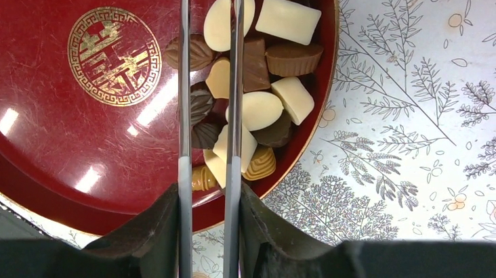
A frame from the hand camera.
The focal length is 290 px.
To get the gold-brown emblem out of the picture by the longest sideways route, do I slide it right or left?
Right.
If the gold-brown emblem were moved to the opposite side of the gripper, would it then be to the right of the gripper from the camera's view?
Yes.
